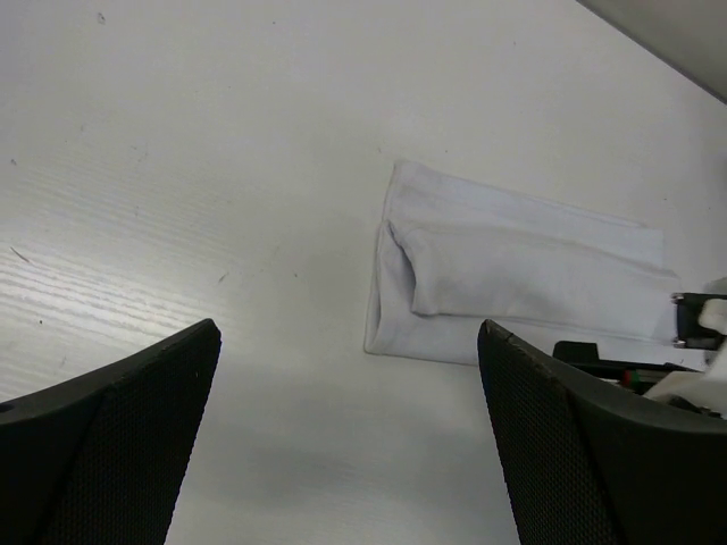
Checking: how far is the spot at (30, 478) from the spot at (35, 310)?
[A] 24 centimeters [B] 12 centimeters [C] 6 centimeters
A

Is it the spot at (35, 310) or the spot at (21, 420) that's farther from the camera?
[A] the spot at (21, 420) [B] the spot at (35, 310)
B

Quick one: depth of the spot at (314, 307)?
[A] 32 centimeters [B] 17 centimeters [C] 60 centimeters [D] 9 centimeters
A

